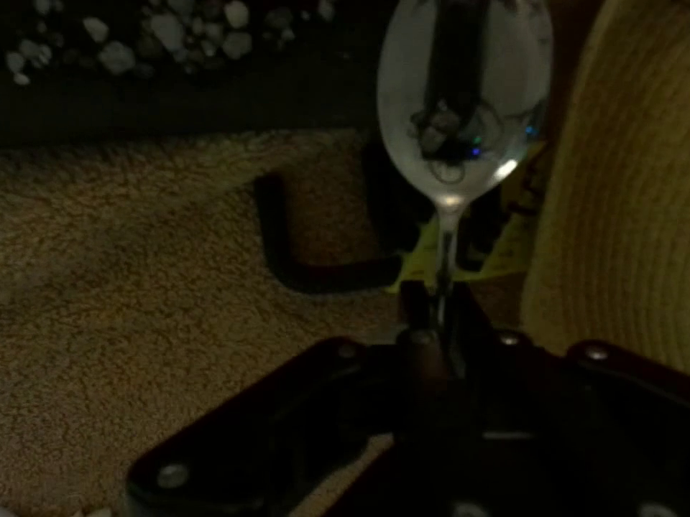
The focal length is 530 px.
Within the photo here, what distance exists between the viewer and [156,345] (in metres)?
0.209

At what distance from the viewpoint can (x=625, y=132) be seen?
162mm

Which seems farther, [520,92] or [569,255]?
[569,255]

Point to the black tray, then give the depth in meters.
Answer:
(159, 107), 0.158 meters

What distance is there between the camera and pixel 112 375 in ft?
0.697

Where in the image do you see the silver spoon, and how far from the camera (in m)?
[451,169], 0.145 m

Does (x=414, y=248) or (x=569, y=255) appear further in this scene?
(x=414, y=248)

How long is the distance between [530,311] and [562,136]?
54 mm

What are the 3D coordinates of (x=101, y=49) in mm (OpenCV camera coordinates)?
(-70, -60, 150)

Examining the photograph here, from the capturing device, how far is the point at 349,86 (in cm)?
15.6

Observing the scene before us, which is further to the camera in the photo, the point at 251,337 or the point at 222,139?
the point at 251,337

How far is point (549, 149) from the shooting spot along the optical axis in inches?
6.80

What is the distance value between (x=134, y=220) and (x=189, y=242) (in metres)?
0.020

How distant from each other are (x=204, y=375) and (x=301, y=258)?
6.8cm

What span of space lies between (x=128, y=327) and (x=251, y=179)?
0.079m

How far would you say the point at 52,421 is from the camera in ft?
0.721

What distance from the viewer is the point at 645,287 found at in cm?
17.0

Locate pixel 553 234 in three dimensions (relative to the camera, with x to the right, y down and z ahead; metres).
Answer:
(0.064, -0.007, 0.163)

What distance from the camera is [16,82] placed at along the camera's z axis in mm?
150

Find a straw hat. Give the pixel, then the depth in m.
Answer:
(655, 215), 0.162 m
